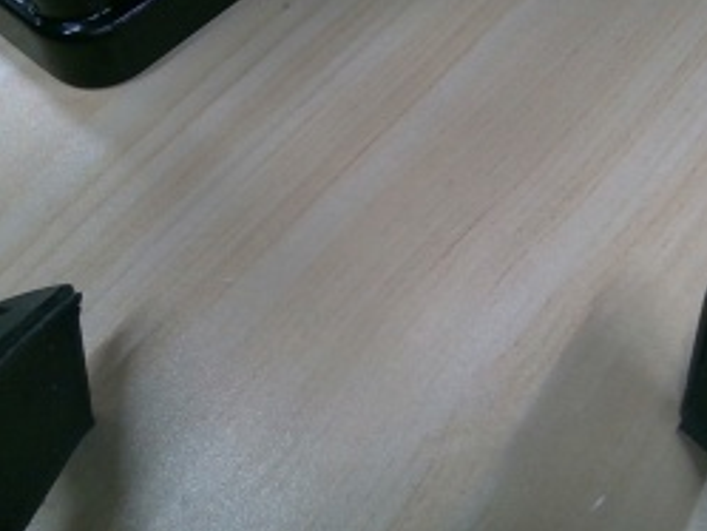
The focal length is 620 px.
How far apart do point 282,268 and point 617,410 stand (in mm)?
60

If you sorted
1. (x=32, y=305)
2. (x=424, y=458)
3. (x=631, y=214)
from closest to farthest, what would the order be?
(x=32, y=305), (x=424, y=458), (x=631, y=214)

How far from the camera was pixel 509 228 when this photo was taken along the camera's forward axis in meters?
0.114

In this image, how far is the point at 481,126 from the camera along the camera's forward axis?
0.408 feet

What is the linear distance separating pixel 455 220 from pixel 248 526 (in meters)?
0.063

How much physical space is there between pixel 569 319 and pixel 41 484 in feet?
0.274

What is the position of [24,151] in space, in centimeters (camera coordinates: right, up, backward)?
(-6.4, 2.2, -11.6)

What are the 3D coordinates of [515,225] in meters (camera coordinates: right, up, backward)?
(0.029, 0.007, -0.114)

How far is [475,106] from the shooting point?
126mm

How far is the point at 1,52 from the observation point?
0.127 meters

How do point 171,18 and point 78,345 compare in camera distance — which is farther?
point 171,18

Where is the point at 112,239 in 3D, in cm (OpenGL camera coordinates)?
(-4.4, 0.5, -10.9)

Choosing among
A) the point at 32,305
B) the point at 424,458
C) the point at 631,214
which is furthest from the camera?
the point at 631,214

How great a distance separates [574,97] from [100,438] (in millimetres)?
110

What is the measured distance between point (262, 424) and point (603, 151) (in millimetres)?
83

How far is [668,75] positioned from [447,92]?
0.156ft

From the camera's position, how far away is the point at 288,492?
0.092m

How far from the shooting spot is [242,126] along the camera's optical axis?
0.121 meters

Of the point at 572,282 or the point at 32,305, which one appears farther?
the point at 572,282

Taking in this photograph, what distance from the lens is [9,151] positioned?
0.116 m

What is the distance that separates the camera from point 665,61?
13.4cm

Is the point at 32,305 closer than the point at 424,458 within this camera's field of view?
Yes

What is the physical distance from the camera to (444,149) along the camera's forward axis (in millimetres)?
121
